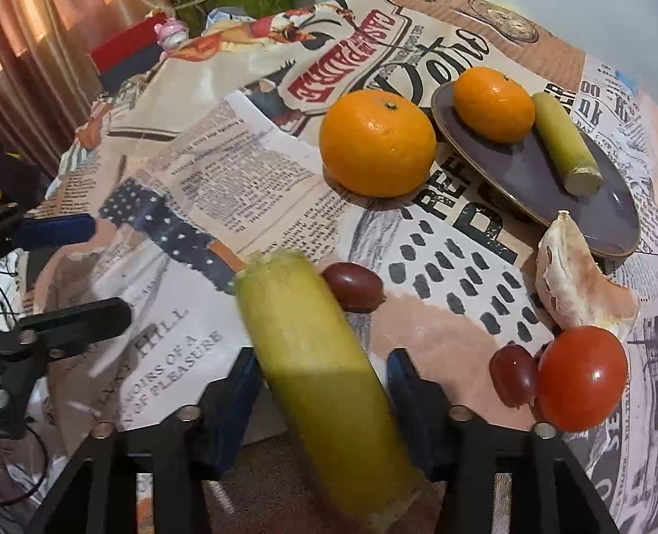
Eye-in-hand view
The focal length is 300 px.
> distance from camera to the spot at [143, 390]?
109 millimeters
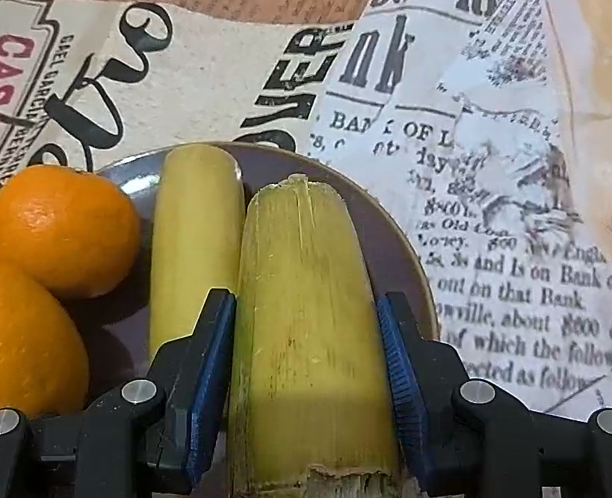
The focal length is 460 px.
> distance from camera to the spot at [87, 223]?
147 millimeters
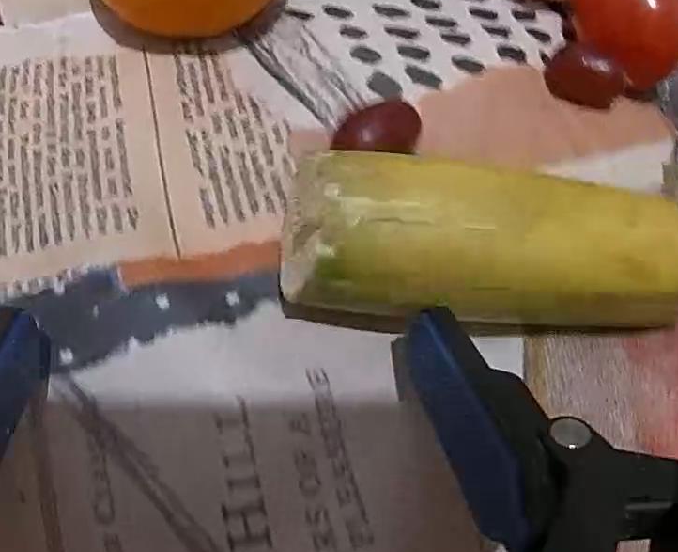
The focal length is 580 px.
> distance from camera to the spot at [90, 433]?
114 millimeters
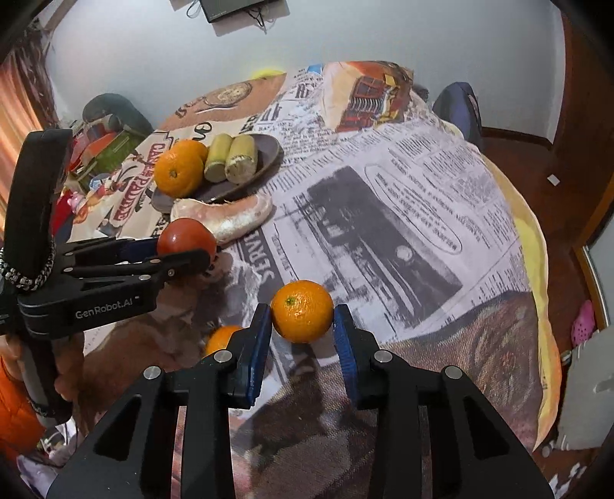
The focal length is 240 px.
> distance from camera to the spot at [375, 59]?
902 millimeters
